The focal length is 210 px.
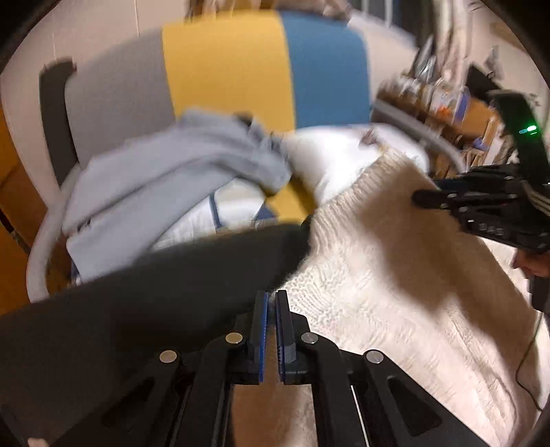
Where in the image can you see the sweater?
[395, 275]

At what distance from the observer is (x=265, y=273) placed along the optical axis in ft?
0.659

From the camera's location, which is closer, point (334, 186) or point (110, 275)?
point (110, 275)

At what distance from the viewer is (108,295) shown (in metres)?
0.184

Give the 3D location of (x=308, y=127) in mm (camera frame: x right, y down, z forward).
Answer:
(131, -390, 650)

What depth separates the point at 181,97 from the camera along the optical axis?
0.464 meters

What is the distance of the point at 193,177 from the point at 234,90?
33.6 cm

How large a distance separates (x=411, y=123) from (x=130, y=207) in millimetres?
888

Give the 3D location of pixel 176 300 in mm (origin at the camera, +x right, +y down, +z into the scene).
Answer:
(-90, 58, 184)

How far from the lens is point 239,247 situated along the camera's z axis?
22.1 centimetres

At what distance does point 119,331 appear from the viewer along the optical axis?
15.9 centimetres

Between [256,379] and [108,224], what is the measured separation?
0.433m

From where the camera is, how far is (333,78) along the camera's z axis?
0.563 metres

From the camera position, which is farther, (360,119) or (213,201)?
(360,119)

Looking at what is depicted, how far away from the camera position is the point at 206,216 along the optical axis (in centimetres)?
40.3

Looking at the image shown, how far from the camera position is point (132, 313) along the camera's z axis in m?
0.173

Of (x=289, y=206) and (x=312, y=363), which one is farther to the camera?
(x=289, y=206)
